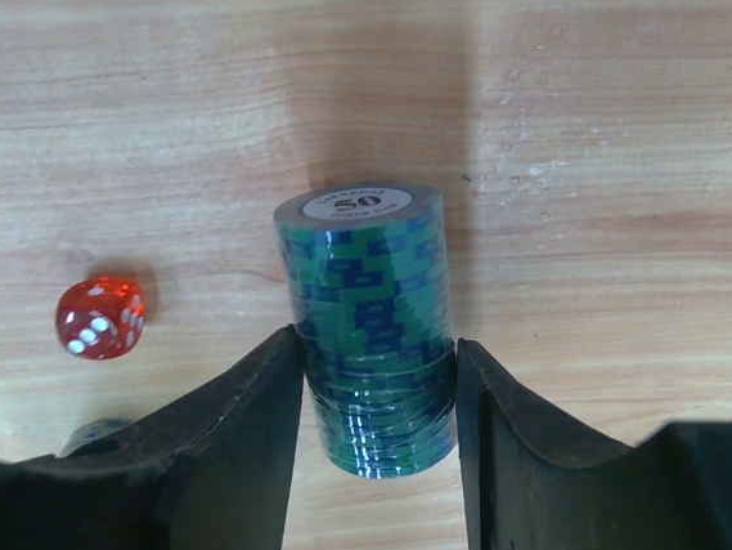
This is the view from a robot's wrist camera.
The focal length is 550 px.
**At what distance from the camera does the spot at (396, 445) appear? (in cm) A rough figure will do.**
14cm

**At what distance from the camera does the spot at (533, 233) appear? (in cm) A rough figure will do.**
16cm

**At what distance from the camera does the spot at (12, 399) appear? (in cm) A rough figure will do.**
19cm

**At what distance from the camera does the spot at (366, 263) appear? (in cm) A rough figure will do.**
12cm

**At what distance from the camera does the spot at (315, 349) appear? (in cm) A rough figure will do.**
13cm

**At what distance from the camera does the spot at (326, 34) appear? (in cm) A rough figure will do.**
13cm

